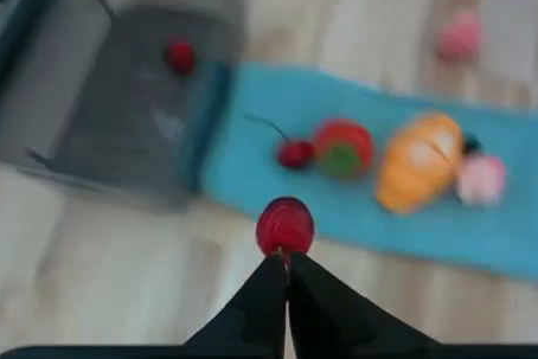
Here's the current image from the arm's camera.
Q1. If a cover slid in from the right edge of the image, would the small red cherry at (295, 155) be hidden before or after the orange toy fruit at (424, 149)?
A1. after

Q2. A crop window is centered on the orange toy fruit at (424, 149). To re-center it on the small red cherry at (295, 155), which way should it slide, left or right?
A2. left

